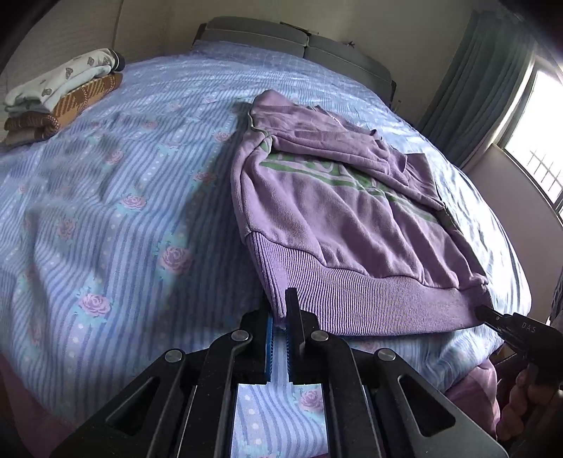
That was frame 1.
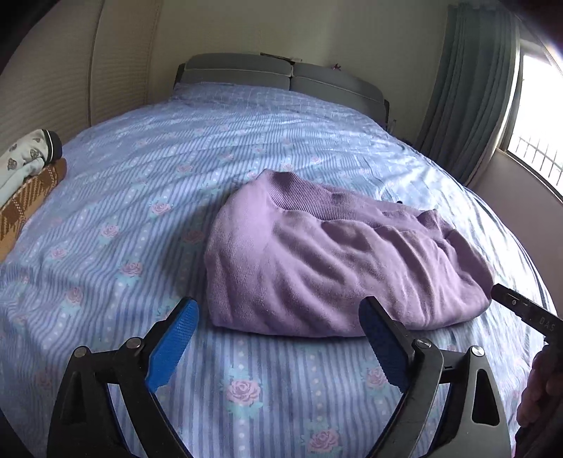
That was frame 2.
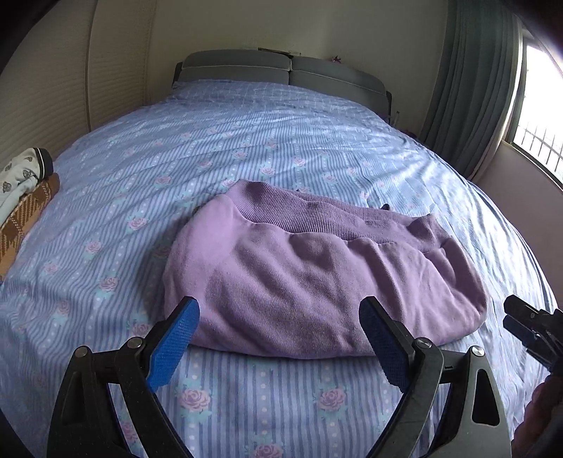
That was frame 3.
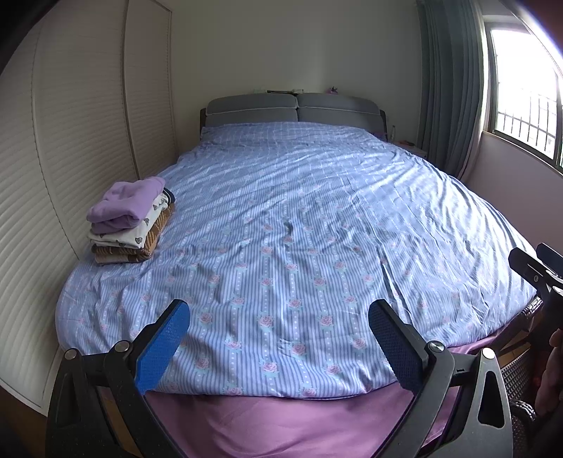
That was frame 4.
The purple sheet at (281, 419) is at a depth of 8.4 inches.
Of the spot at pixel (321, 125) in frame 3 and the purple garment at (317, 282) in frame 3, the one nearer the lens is the purple garment at (317, 282) in frame 3.
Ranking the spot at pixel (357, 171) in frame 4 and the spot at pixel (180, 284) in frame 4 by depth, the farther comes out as the spot at pixel (357, 171) in frame 4.
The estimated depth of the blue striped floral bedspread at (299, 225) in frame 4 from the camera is 21.4 inches.
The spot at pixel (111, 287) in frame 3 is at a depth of 6.1 inches.
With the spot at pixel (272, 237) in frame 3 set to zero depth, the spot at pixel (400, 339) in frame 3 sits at -5.1 inches.
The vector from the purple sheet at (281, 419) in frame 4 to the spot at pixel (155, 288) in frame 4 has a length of 13.6 inches.
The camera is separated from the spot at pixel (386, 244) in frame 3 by 8.0 inches.
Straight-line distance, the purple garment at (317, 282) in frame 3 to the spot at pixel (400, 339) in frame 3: 3.7 inches.
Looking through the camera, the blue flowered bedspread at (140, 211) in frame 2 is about 8.0 inches away.
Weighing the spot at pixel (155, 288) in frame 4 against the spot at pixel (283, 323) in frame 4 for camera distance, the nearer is the spot at pixel (283, 323) in frame 4.
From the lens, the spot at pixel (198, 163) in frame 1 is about 7.5 inches away.
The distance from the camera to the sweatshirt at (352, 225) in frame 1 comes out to 7.7 inches.
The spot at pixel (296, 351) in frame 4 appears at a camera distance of 12.2 inches.
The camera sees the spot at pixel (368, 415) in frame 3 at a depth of 4.7 inches.
